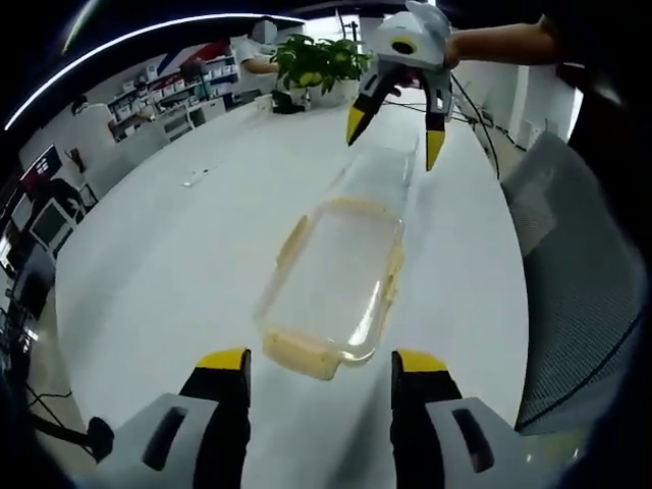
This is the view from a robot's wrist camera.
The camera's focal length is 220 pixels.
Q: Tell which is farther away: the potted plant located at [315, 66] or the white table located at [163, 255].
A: the potted plant
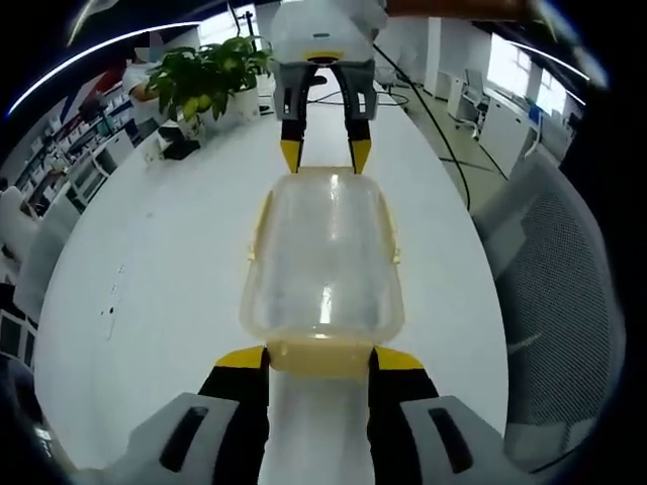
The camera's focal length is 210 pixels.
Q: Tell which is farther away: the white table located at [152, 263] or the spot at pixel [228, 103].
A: the spot at pixel [228, 103]
